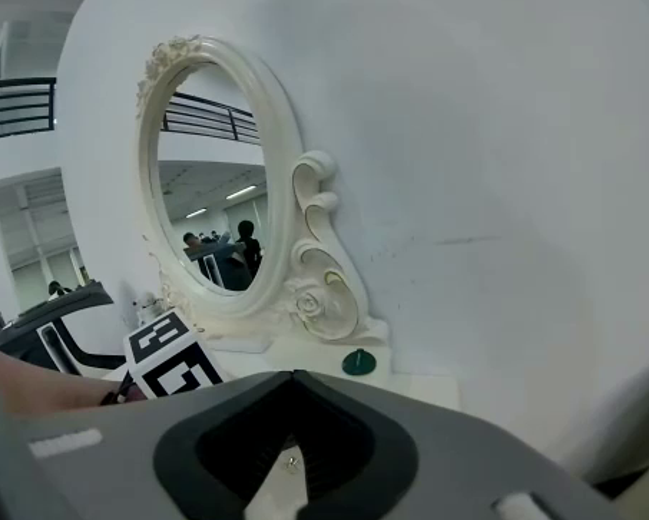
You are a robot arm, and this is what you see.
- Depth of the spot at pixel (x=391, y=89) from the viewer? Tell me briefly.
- Depth: 0.256 meters.
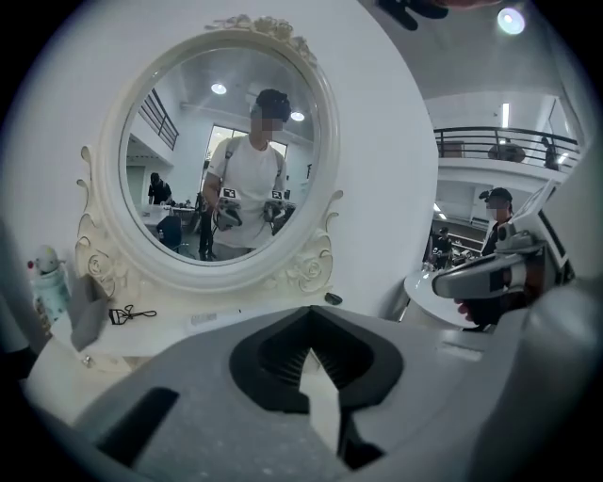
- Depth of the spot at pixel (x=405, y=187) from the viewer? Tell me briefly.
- Depth: 0.665 meters.
